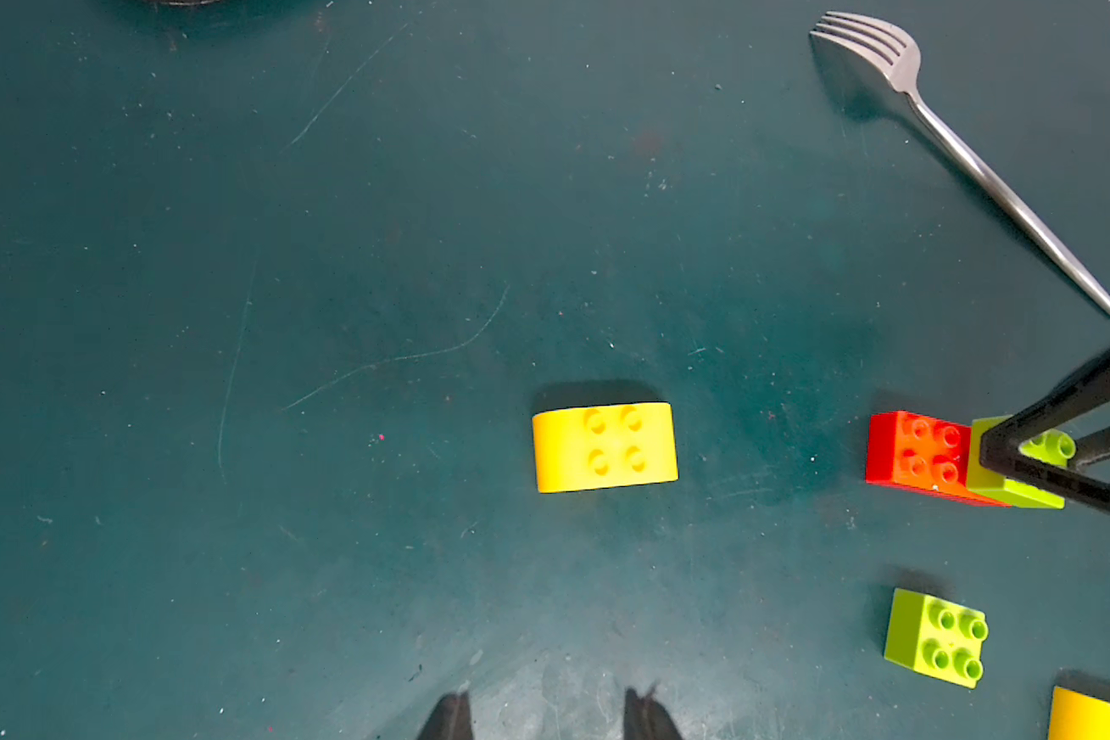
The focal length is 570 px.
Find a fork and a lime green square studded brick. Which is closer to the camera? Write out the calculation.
Fork: at (864, 36), depth ≈ 29.6 cm
Lime green square studded brick: at (938, 633), depth ≈ 25.3 cm
Depths: 25.3 < 29.6
Closer: lime green square studded brick
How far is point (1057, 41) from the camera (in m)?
0.334
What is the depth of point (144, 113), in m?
0.241
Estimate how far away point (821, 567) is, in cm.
26.8
